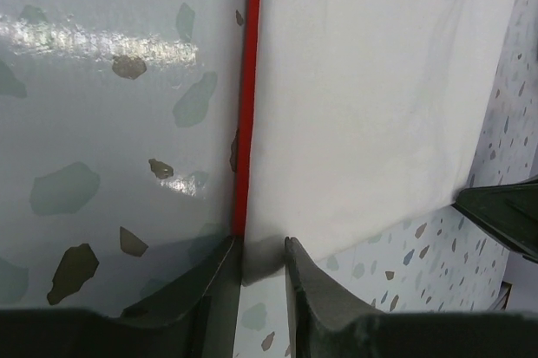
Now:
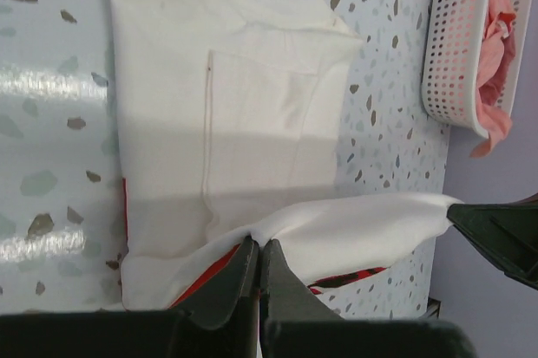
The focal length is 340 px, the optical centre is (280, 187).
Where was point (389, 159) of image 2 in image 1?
[500, 122]
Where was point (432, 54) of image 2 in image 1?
out of view
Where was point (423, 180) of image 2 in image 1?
[521, 148]
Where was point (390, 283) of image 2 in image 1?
[477, 272]
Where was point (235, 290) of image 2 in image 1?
on the gripper
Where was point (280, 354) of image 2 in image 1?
on the gripper
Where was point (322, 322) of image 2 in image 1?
on the gripper
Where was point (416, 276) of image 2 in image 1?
[497, 261]
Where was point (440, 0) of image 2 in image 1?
out of view
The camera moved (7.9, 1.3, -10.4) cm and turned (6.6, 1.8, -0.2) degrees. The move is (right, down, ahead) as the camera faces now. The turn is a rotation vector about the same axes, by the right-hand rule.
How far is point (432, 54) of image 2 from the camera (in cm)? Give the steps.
Match in image 1: out of view, so can't triangulate
Estimated depth ~ 51.0 cm
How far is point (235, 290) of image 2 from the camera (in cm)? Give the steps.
Match in image 1: it moves with the camera, so can't triangulate
Estimated depth ~ 8.6 cm
